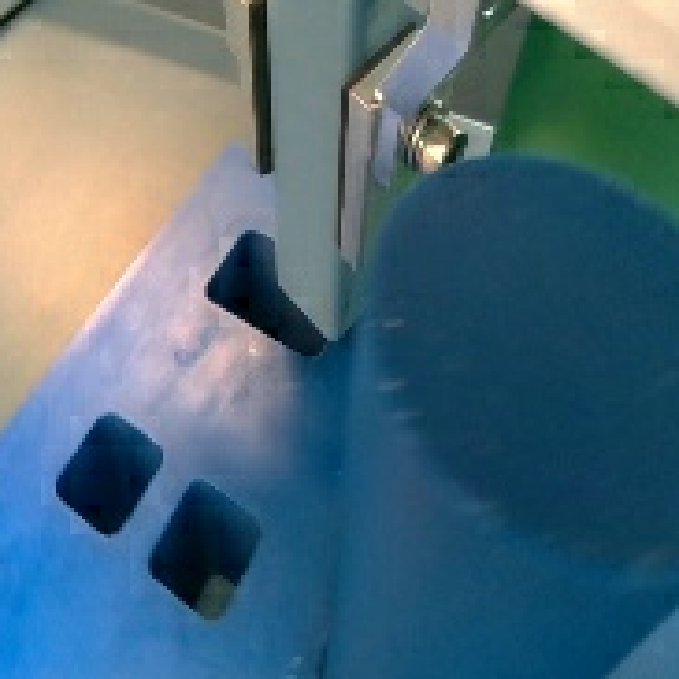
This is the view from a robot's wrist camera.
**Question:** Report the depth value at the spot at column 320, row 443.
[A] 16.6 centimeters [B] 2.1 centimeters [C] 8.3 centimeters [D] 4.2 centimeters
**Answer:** A

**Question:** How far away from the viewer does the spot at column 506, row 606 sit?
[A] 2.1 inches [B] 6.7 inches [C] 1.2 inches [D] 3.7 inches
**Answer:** A

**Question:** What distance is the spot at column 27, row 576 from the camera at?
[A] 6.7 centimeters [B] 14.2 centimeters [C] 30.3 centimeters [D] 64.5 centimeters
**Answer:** B

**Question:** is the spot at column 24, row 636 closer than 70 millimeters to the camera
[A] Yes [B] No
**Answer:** B

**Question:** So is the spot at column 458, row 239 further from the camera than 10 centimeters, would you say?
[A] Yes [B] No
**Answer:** B

